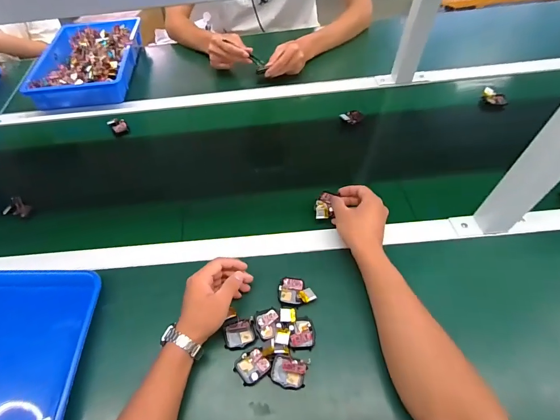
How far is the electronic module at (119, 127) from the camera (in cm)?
79.3
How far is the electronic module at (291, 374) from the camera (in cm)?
44.7
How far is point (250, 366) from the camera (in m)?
0.455
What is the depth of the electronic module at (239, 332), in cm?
48.2
